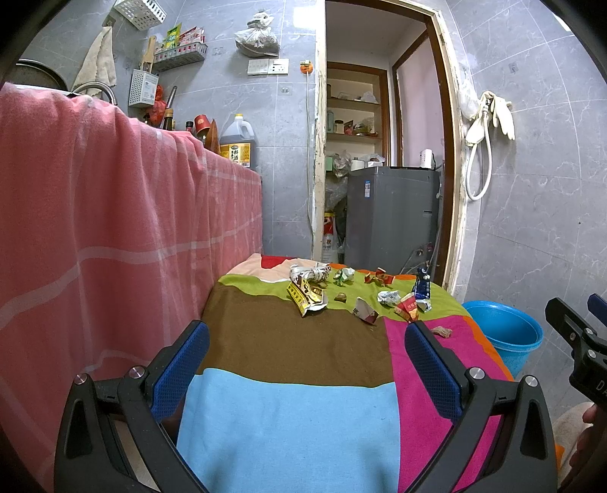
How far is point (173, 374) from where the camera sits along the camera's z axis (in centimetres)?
7.0

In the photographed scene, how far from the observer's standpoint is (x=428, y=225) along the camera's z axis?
1337 mm

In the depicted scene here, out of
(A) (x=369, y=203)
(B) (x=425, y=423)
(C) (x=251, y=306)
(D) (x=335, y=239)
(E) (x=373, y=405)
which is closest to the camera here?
(B) (x=425, y=423)

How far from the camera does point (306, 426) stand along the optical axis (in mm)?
159

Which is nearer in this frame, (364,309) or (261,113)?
(364,309)

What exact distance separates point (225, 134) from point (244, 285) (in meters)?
0.652

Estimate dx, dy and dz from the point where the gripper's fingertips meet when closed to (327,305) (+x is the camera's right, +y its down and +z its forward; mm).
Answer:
(37, 45, 232)

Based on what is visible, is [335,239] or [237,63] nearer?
[237,63]

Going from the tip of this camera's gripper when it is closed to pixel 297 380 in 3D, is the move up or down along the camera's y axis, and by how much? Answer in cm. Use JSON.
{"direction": "down", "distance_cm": 9.2}

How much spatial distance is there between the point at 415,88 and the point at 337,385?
2116mm

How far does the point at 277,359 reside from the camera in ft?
0.774

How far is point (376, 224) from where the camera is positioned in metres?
1.305

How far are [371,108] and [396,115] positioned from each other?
0.290m

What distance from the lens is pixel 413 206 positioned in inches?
51.22

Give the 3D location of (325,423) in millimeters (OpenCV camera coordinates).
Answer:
(18, 144, 163)

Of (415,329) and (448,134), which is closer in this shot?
(415,329)

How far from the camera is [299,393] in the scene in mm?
197

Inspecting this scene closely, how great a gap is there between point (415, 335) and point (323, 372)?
161 millimetres

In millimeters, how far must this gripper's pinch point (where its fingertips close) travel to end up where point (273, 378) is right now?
124

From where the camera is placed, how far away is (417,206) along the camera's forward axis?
1.302m

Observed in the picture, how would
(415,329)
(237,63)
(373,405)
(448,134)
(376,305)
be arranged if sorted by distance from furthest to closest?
(448,134), (237,63), (376,305), (373,405), (415,329)

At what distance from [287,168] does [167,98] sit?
0.665 meters

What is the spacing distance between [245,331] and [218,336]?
0.034m

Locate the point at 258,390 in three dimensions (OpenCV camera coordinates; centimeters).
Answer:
(-4.4, 12.9, 19.4)

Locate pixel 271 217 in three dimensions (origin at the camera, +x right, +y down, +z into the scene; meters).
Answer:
(-0.129, -0.148, 0.900)

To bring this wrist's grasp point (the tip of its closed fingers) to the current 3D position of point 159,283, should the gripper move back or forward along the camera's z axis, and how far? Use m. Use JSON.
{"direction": "forward", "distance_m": 0.040}

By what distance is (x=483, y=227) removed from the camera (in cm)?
90.5
